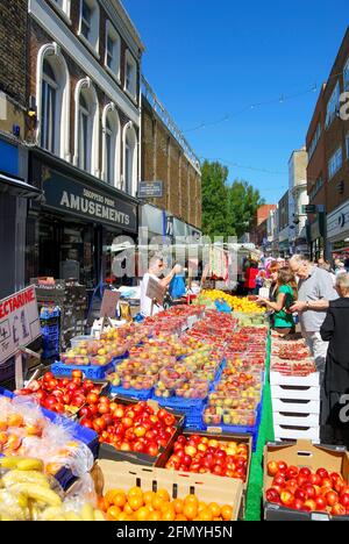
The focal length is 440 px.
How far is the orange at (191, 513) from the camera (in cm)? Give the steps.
Endpoints: (190, 503), (190, 520)
Physical size: about 9.6 cm
Apparent size = 520 - 503 = 17 px
Depth = focal length * physical size / apparent size = 440 * 9.6 / 17 = 248.5 cm
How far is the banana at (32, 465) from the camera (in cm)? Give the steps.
Endpoints: (17, 464), (43, 465)
Physical size: about 13.9 cm
Apparent size = sqrt((43 - 17)^2 + (465 - 464)^2) = 26 px
Depth = focal length * physical size / apparent size = 440 * 13.9 / 26 = 235.2 cm
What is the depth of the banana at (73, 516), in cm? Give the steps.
Endpoints: (64, 515), (80, 516)
Physical size: about 6.9 cm
Apparent size = sqrt((80 - 64)^2 + (516 - 515)^2) = 16 px
Depth = focal length * physical size / apparent size = 440 * 6.9 / 16 = 189.8 cm
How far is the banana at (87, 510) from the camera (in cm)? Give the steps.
Endpoints: (86, 502), (86, 520)
Physical size: about 8.2 cm
Apparent size = 520 - 502 = 18 px
Depth = focal length * physical size / apparent size = 440 * 8.2 / 18 = 200.4 cm
